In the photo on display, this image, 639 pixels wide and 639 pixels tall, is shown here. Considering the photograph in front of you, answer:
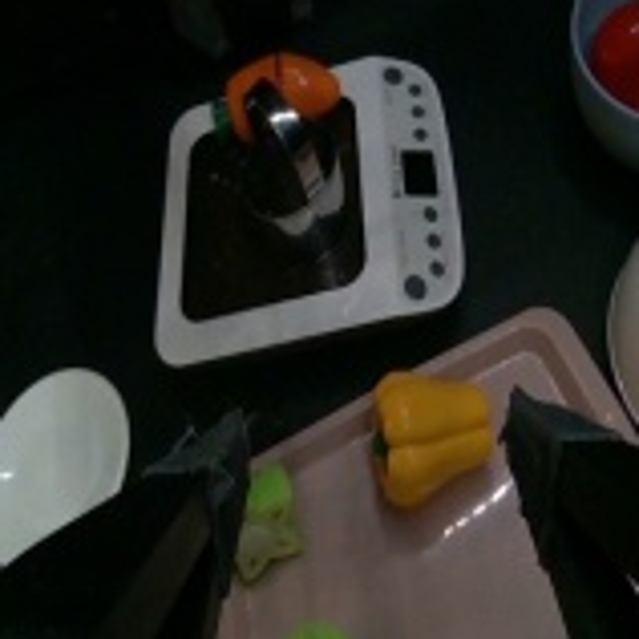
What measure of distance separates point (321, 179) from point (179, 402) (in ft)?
0.446

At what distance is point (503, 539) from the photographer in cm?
30.5

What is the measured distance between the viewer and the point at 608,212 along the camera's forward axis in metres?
0.367

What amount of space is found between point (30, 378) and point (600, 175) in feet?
1.228

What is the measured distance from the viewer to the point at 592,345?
0.333 m

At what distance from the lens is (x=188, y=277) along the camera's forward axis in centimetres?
38.3

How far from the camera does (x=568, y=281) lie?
0.354 meters

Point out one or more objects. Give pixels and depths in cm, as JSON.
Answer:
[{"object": "pink tray", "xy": [479, 632], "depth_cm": 28.9}]

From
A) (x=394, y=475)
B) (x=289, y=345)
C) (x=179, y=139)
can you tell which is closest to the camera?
(x=394, y=475)

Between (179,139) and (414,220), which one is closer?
(414,220)

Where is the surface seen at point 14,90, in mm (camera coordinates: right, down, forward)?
(-255, -143, 548)

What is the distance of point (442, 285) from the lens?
346 mm

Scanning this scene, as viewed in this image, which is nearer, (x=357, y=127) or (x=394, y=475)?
(x=394, y=475)

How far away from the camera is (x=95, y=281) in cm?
44.7

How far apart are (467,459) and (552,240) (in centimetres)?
12.4

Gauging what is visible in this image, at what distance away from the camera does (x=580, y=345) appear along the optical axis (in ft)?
1.069

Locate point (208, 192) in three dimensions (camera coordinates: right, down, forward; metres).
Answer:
(-0.069, -0.059, 0.404)

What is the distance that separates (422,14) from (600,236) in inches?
7.81
